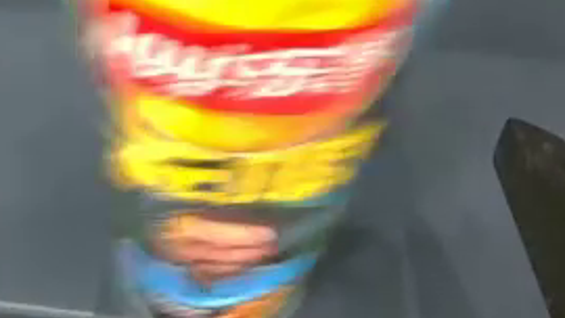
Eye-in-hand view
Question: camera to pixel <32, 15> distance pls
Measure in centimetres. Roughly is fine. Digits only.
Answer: 30

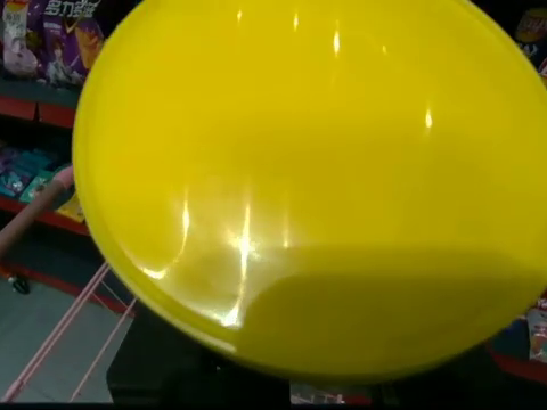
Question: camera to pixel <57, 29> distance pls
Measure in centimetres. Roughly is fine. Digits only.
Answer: 81

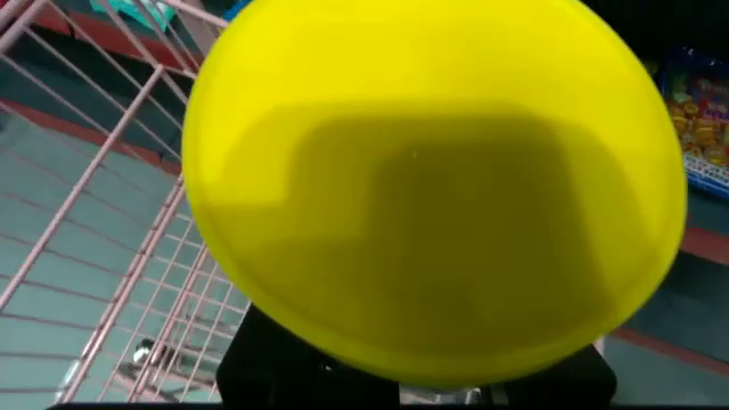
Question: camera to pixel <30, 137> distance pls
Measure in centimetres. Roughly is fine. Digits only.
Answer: 116

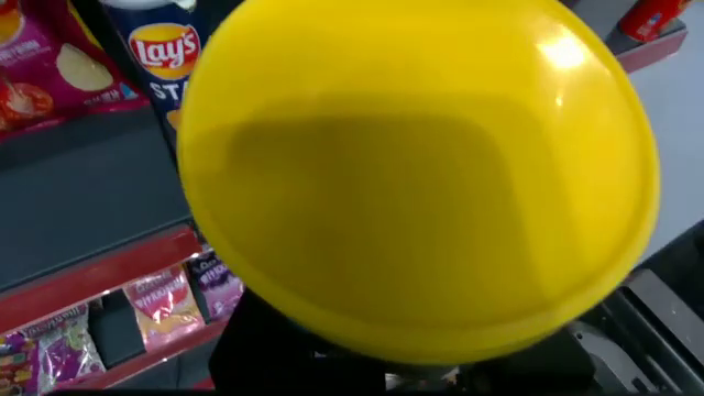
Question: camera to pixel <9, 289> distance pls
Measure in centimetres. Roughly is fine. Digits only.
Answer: 33

